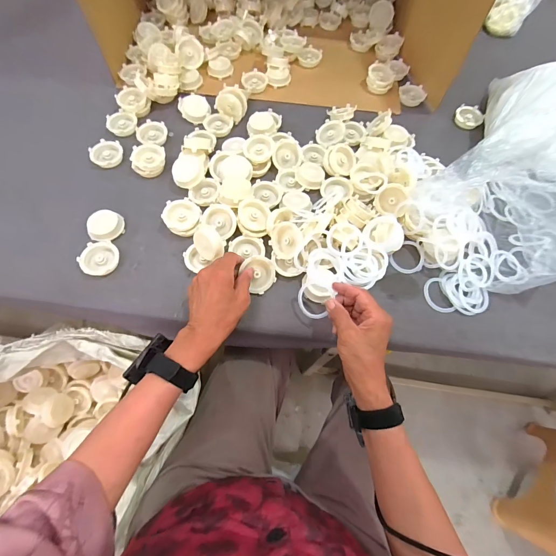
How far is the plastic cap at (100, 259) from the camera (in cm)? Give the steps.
Opposite edges: (76, 259), (119, 258)
True size ≈ 6.9 cm
Apparent size = √((119 − 76)² + (259 − 258)²) = 43 px
Focal length ≈ 310 px
Distance = focal length × true size / apparent size = 310 × 6.9 / 43 = 49.7 cm
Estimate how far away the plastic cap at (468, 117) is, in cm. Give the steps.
Opposite edges: (453, 117), (484, 117)
True size ≈ 6.7 cm
Apparent size = 484 − 453 = 31 px
Distance = focal length × true size / apparent size = 310 × 6.7 / 31 = 67.0 cm
